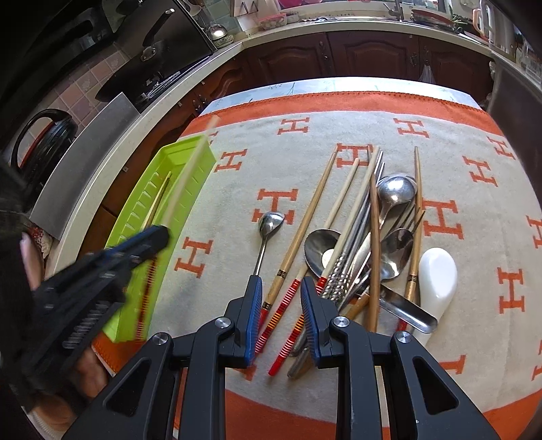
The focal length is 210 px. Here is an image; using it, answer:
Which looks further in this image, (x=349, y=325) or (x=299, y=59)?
(x=299, y=59)

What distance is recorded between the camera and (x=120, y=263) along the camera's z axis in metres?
0.086

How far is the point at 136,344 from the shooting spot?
0.599 feet

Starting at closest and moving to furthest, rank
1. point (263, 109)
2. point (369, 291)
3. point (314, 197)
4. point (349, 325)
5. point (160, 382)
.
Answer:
point (160, 382) < point (349, 325) < point (369, 291) < point (314, 197) < point (263, 109)

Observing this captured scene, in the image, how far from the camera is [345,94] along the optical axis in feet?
0.970

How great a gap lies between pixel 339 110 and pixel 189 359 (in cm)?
34.4

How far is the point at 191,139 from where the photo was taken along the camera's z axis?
10.91 inches

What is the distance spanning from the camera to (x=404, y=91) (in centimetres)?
27.0

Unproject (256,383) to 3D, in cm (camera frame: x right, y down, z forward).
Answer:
(-1.9, 12.6, 13.9)

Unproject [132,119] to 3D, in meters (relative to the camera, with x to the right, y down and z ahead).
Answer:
(-0.354, -0.269, 0.350)

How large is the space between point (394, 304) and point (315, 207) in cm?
11.9

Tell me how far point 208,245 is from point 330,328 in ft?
0.587

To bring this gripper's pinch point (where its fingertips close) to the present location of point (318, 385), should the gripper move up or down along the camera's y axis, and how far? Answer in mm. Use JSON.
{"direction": "down", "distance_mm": 81}

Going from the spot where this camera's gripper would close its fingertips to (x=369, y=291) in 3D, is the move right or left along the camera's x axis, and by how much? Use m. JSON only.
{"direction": "right", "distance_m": 0.063}

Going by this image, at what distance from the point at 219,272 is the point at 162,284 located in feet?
0.281

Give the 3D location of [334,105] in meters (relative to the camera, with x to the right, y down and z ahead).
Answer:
(0.088, -0.206, 0.286)

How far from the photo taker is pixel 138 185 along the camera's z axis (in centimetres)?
27.2

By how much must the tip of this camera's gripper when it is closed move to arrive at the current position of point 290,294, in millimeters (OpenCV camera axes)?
(7, 15, 38)

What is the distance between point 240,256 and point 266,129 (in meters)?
0.212

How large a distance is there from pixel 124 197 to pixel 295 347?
432mm

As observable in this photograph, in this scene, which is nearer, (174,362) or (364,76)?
(174,362)

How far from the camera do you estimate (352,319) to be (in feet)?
0.443

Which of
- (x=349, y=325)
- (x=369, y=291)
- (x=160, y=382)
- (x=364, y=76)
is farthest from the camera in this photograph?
(x=364, y=76)

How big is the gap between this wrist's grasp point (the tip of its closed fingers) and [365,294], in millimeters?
61

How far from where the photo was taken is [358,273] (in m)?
0.150

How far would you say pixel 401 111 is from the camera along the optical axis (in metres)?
0.240

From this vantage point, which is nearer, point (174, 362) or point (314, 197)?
point (174, 362)
